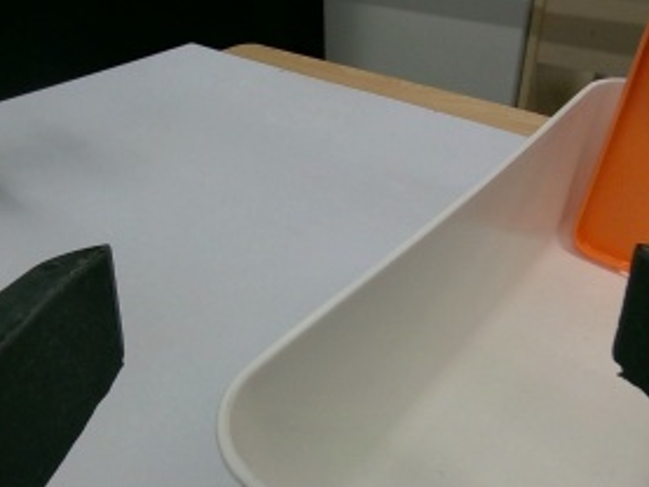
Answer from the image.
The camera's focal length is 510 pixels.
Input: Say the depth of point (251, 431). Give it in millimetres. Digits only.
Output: 133
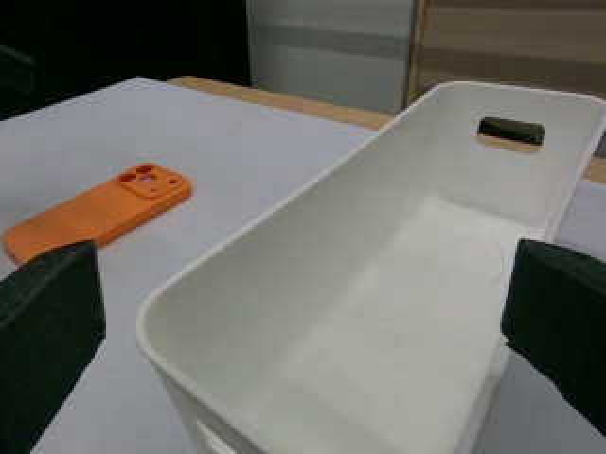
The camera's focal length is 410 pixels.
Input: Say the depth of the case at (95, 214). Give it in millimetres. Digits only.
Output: 325
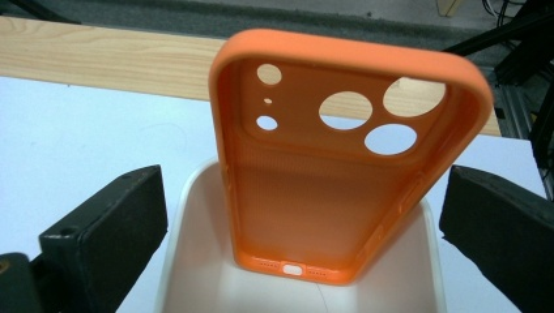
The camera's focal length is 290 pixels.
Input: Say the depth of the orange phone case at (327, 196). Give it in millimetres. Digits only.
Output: 122
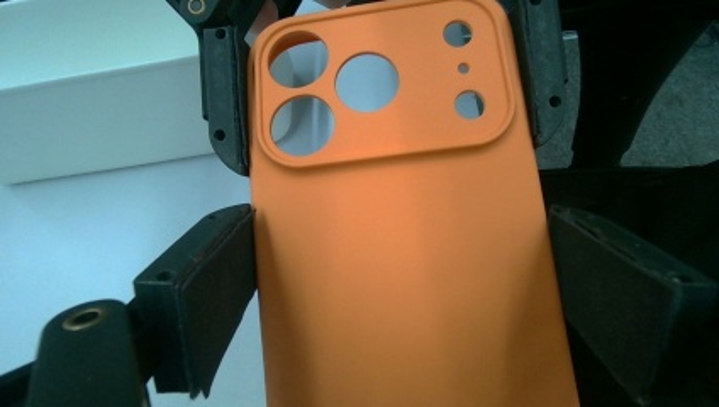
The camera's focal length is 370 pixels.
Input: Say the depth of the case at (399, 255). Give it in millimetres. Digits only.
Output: 96
